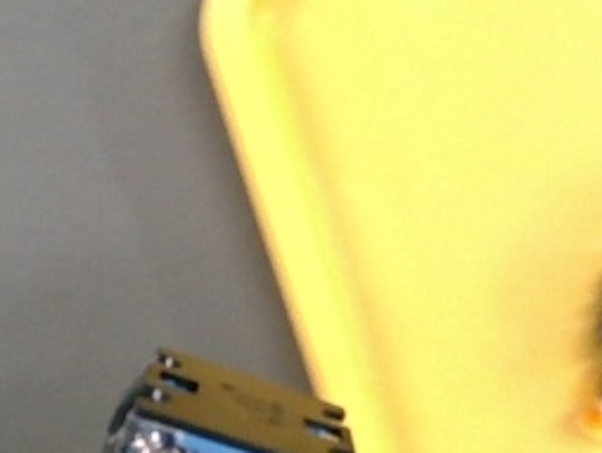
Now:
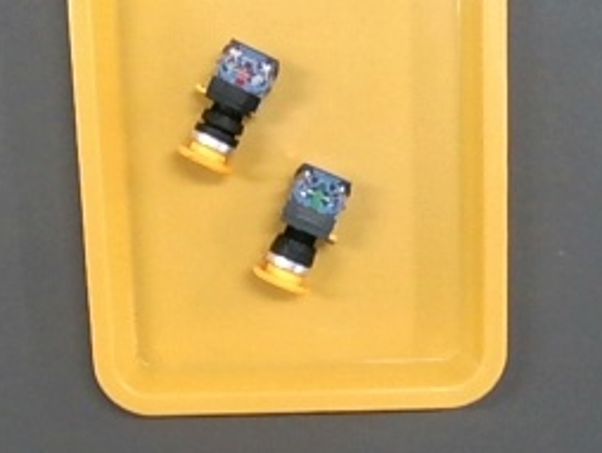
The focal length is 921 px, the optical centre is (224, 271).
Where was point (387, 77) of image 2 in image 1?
out of view
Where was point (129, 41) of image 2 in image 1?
[325, 154]
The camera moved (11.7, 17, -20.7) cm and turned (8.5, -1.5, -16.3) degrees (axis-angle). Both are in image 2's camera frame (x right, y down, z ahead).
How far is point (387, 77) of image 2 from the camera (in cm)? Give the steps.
In image 1: out of view, so can't triangulate
Depth ≈ 58.2 cm
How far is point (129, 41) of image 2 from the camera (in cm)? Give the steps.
In image 1: (325, 154)
Lens distortion: small
With the camera's turn undone = (325, 154) rotated by (-8.5, 1.5, 16.3) degrees = (358, 326)
Disparity in y = 326 - 41 = 285 px
Pixels from centre = 326 - 271 = 55 px
Depth = (focal length × move down - pixels from centre × move ahead) / disparity = (921 × 17 - 55 × (-20.7)) / 285 = (15657 - (-1138.5)) / 285 = 16795.5 / 285 = 58.9 cm
